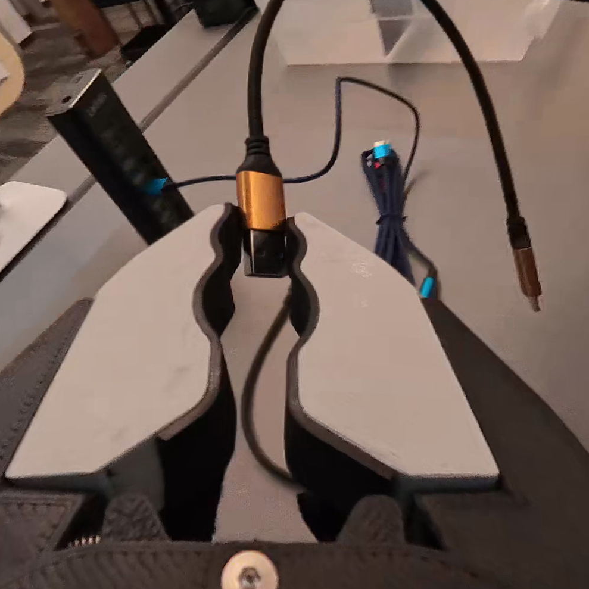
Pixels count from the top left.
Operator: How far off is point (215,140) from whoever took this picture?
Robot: about 51.5 cm
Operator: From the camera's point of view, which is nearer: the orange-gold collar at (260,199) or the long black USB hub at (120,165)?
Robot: the orange-gold collar
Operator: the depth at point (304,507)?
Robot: about 26.9 cm
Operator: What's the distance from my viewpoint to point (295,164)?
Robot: about 44.4 cm
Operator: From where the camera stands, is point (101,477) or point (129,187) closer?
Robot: point (101,477)
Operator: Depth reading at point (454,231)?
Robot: about 34.4 cm
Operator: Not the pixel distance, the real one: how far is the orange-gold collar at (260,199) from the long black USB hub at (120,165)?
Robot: about 23.4 cm
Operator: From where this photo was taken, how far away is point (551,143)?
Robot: about 36.4 cm
